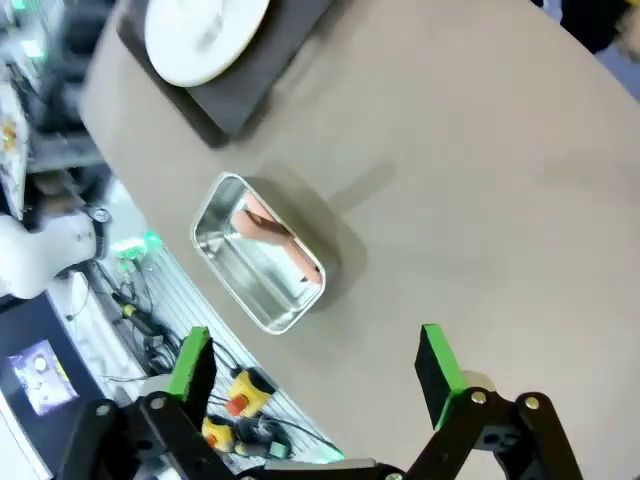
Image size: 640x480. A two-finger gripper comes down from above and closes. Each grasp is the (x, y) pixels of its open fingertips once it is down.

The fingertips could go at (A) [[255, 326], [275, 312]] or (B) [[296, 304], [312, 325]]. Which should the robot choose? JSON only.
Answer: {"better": "B", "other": "off_balance"}

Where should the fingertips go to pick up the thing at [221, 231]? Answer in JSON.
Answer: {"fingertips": [[301, 299], [320, 319]]}

